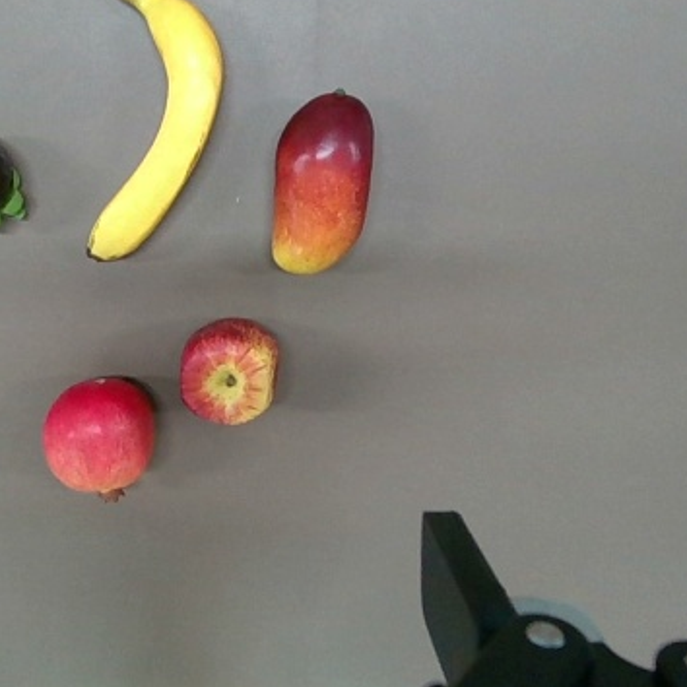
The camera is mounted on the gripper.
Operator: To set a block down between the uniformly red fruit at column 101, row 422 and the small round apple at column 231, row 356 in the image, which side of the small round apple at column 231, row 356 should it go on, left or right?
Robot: left
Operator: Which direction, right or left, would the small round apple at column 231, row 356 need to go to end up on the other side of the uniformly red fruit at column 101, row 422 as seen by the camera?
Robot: left
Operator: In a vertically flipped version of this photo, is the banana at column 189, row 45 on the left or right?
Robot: left
